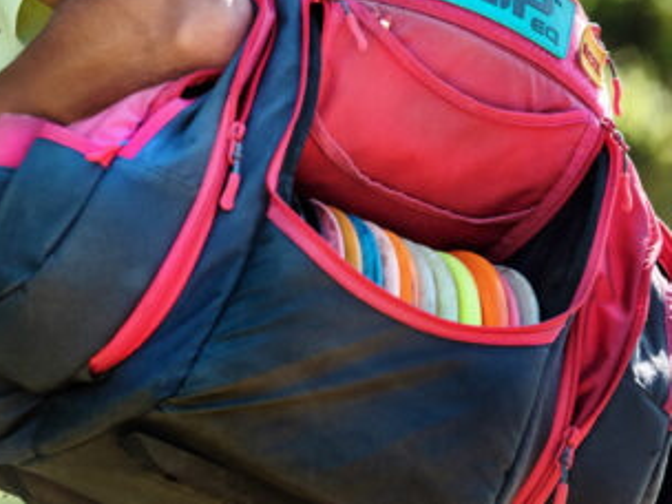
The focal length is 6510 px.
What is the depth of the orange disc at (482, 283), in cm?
383.9
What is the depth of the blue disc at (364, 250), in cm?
382.0
